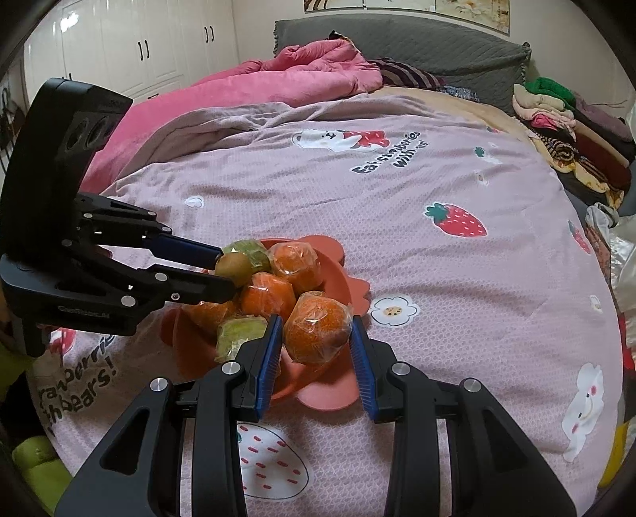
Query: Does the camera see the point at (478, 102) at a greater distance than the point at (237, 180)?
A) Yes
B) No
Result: A) Yes
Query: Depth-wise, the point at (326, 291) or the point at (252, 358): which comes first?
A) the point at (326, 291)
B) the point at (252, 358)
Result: B) the point at (252, 358)
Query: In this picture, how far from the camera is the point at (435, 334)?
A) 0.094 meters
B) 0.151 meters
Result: B) 0.151 meters
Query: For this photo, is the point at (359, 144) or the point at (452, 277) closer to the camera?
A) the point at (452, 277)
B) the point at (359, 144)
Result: A) the point at (452, 277)
